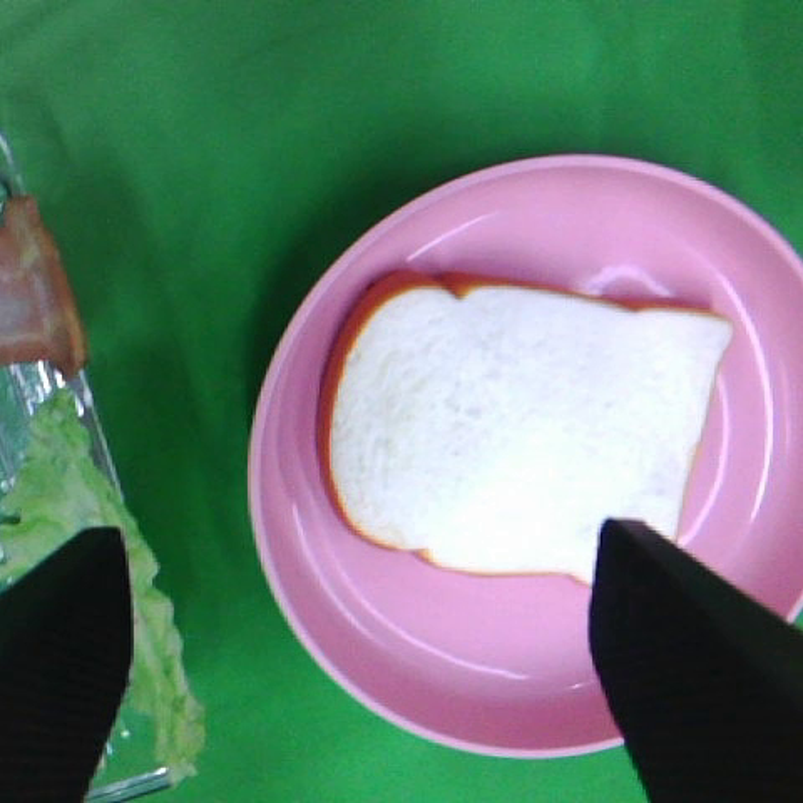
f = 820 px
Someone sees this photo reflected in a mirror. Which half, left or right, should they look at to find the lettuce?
Right

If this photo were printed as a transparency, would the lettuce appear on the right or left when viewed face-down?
Right

